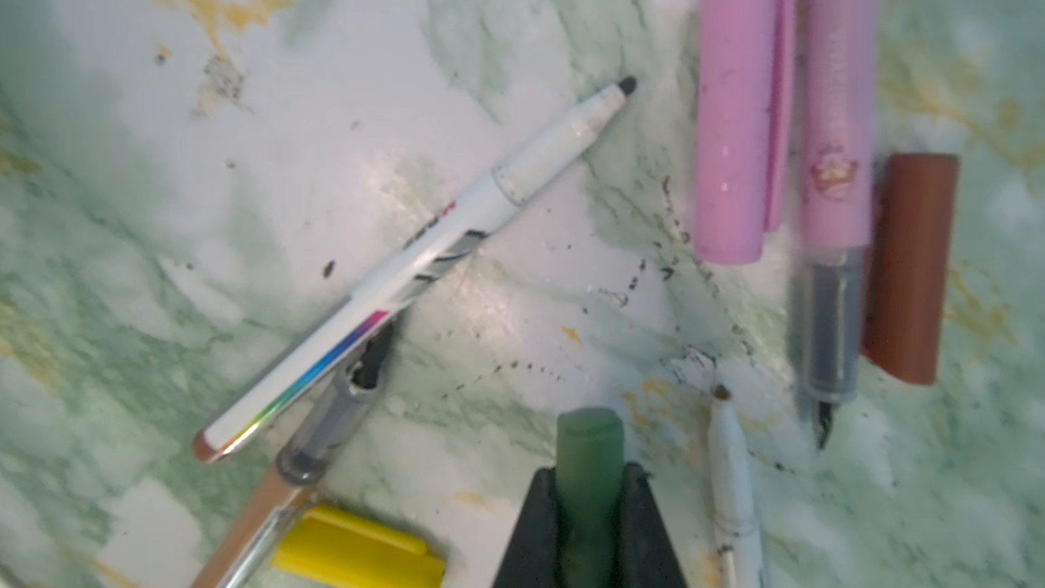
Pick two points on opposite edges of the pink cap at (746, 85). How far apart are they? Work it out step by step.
Real span ≈ 1.8 cm
Edge pixels: (698, 84), (792, 86)
Span in the image = √((792 - 698)² + (86 - 84)²) = 94 px
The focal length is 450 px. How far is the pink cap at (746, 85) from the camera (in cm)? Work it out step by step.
Depth = focal length × real span / span in the image = 450 × 1.8 / 94 = 8.6 cm
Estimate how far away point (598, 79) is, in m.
0.094
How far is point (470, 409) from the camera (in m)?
0.112
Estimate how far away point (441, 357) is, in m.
0.109
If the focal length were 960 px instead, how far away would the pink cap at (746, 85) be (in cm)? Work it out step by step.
Depth = focal length × real span / span in the image = 960 × 1.8 / 94 = 18.4 cm
